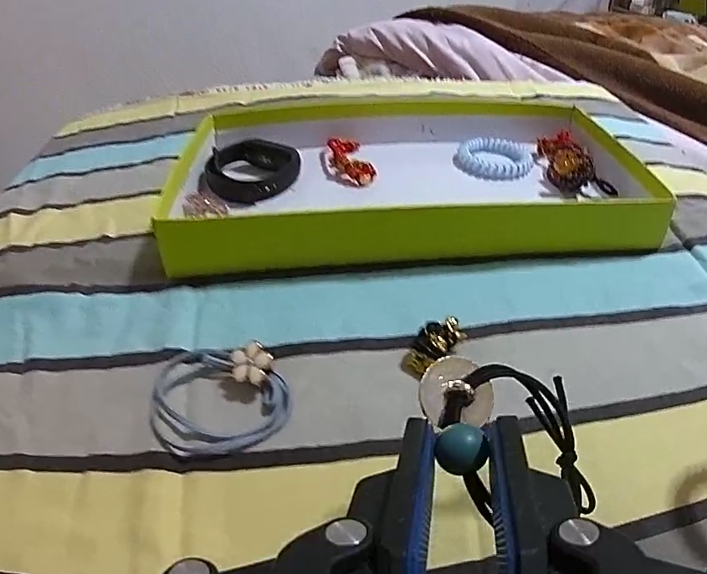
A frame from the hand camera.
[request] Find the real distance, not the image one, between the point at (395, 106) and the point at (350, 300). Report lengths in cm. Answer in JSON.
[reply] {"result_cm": 18.3}
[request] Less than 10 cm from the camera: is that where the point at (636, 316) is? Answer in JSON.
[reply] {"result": false}
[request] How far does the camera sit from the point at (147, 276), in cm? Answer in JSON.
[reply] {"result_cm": 25.7}
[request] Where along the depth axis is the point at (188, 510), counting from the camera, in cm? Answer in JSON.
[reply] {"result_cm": 15.8}
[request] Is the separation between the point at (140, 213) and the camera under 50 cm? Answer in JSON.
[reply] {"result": true}
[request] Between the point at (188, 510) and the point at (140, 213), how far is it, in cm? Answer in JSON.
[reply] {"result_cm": 20.8}
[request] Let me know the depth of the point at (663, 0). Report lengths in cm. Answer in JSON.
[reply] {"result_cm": 187.7}
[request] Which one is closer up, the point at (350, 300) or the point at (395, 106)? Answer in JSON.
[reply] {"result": "point at (350, 300)"}
